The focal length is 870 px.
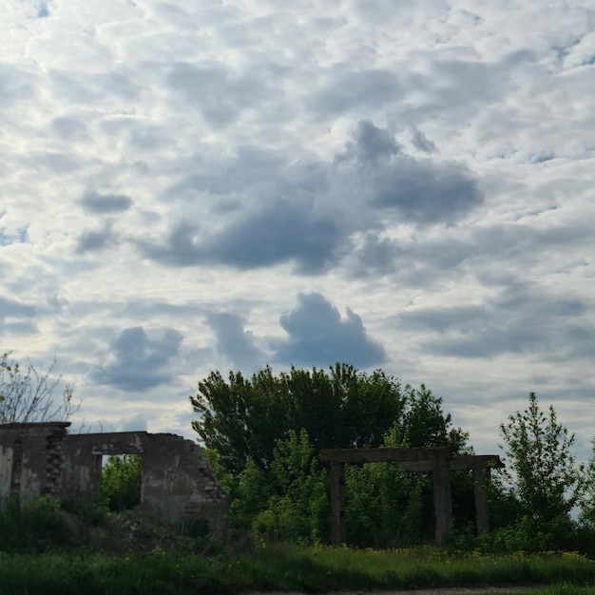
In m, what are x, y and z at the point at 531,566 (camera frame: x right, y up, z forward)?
(6.06, -6.94, 22.47)

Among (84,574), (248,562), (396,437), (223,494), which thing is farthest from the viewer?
(396,437)

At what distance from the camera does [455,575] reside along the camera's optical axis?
2134 cm

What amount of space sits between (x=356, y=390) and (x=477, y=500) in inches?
514

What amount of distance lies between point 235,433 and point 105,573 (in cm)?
2385

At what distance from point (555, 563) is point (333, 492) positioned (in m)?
8.21

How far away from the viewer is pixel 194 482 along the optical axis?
25438mm

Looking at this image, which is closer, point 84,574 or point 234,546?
point 84,574

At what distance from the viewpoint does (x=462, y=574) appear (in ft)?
70.3

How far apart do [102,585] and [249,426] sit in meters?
24.3

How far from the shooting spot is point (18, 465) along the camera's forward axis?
25.5 m

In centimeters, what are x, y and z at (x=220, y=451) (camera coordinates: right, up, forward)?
(-368, -729, 4128)

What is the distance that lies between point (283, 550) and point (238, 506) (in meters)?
12.9

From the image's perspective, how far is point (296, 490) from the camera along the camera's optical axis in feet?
111

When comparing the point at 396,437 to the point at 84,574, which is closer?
the point at 84,574

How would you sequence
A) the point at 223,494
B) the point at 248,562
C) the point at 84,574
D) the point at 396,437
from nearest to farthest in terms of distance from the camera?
the point at 84,574 < the point at 248,562 < the point at 223,494 < the point at 396,437

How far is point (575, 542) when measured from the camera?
2664 centimetres

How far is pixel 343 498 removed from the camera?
28.8 meters

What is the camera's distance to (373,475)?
32.2 meters

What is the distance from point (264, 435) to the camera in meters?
40.2

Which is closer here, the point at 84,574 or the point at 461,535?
the point at 84,574

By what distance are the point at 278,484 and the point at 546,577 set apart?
15.2 metres

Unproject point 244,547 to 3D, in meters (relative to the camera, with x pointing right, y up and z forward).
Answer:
(-1.35, -6.41, 22.25)
